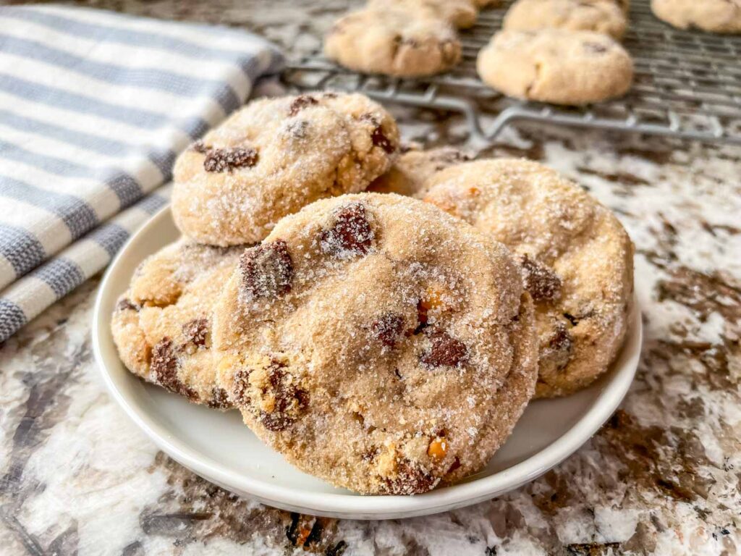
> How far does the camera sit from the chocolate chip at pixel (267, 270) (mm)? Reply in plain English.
The chocolate chip at pixel (267, 270) sits 241 mm from the camera.
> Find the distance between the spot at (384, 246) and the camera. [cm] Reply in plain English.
The spot at (384, 246) appears at a camera distance of 24.4 cm.
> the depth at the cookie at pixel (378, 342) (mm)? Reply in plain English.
The camera sees the cookie at pixel (378, 342) at a depth of 236 mm.
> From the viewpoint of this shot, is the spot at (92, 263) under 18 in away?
Yes.
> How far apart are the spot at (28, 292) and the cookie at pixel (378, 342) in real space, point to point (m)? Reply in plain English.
The spot at (28, 292) and the cookie at pixel (378, 342) sit about 0.139 m from each other.
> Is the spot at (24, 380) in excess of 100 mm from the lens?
Yes.
